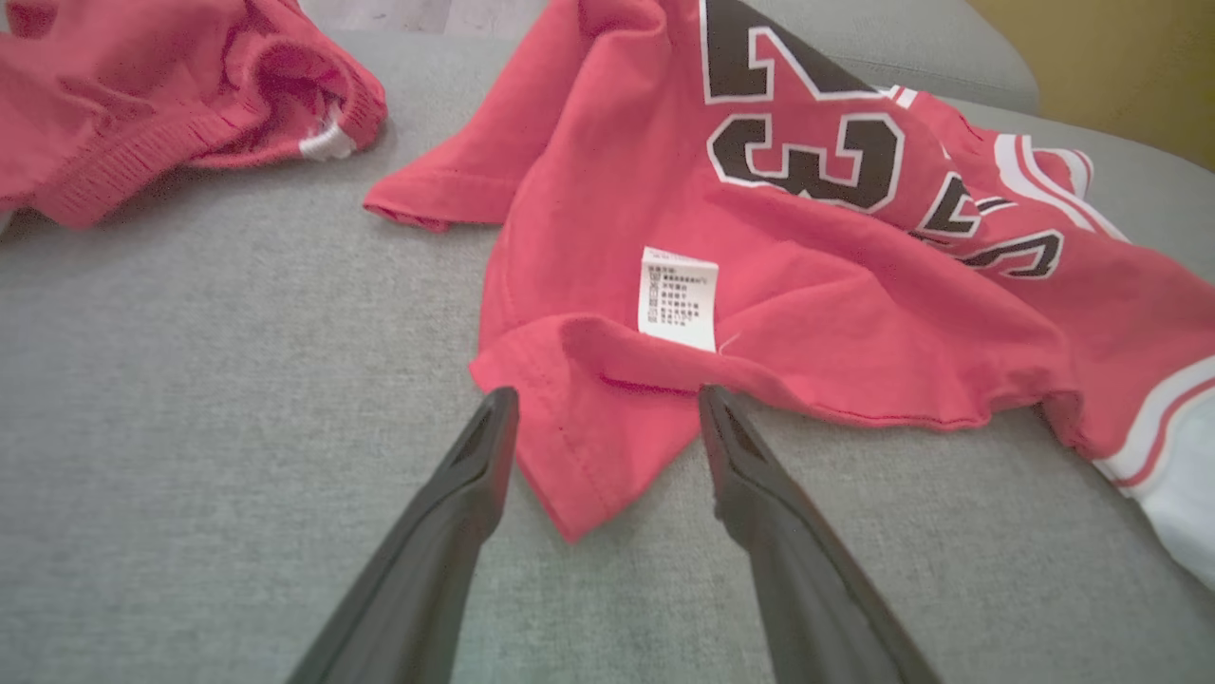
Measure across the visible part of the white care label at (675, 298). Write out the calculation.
True size ≈ 2.5 cm
Edges: (640, 296), (713, 301)
Size in pixels = √((713 - 640)² + (301 - 296)²) = 73 px
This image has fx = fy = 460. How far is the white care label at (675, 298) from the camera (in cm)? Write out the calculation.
Distance = focal length × true size / size in pixels = 460 × 2.5 / 73 = 15.8 cm
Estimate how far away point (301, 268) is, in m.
0.165
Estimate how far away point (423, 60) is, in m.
0.263
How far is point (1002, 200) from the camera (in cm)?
19.6
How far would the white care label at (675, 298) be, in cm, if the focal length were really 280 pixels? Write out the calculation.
Distance = focal length × true size / size in pixels = 280 × 2.5 / 73 = 9.6 cm
